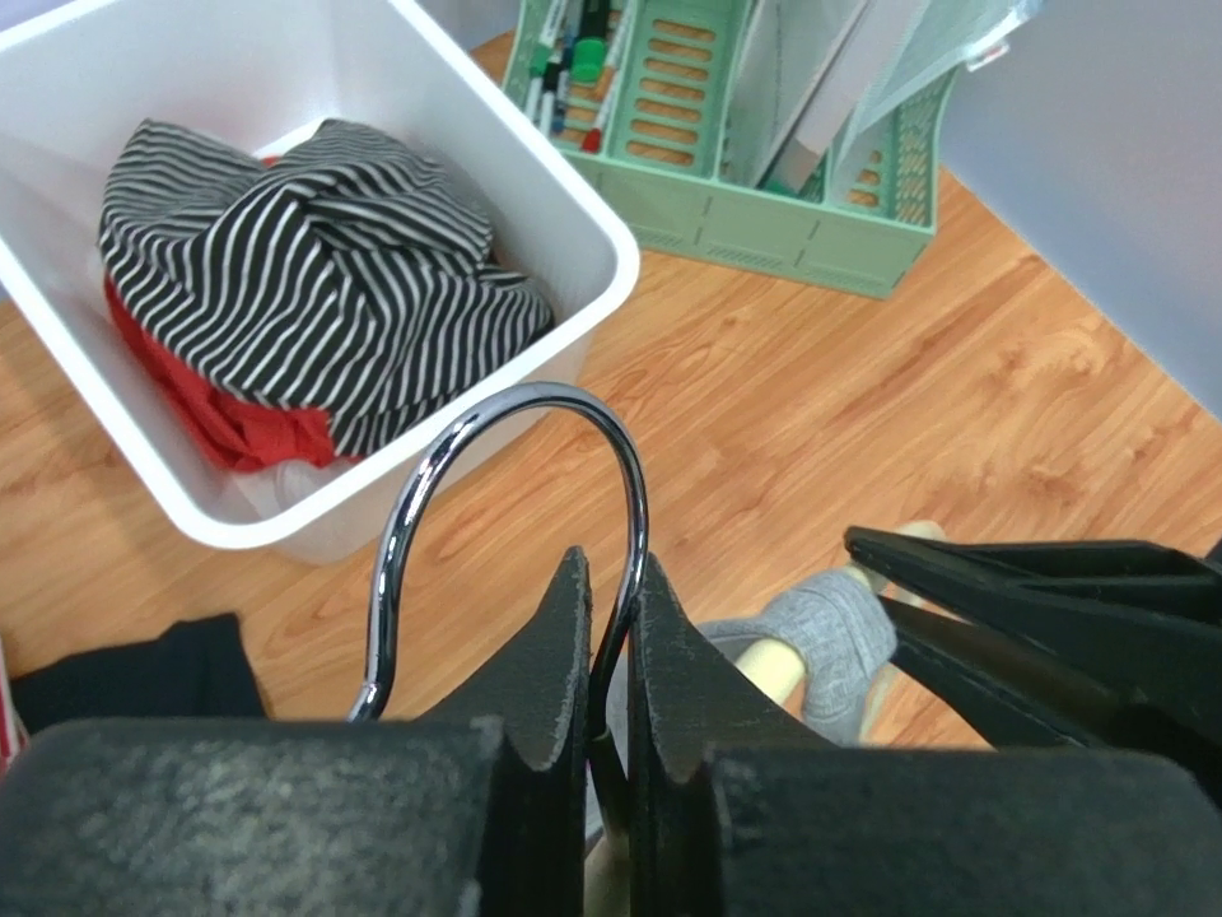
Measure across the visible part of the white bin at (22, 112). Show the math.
Physical size ≈ 28.4 cm
Opposite edges: (61, 367), (474, 65)
Size in the image = √((474 − 61)² + (367 − 65)²) = 512 px
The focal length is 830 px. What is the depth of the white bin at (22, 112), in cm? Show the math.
Depth = focal length × physical size / size in the image = 830 × 28.4 / 512 = 46.0 cm
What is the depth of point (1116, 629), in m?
0.156
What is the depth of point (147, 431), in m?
0.404
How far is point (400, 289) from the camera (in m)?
0.430
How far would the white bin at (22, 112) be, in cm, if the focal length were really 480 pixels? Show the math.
Depth = focal length × physical size / size in the image = 480 × 28.4 / 512 = 26.6 cm
